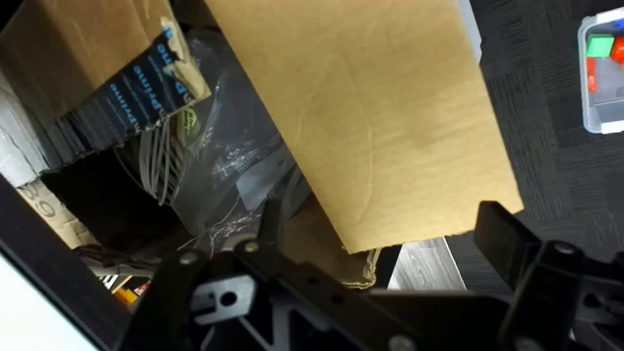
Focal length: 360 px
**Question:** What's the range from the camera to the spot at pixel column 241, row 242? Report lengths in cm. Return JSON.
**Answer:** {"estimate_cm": 11.6}

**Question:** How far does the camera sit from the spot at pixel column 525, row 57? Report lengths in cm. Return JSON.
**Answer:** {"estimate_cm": 116.8}

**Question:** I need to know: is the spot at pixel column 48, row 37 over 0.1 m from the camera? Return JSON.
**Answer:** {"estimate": true}

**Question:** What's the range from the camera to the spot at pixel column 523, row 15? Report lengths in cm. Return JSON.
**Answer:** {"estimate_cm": 111.0}

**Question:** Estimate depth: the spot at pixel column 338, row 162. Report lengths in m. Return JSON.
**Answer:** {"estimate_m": 0.210}

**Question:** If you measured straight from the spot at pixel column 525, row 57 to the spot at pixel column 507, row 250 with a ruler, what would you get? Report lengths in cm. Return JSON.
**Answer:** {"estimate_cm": 127.2}

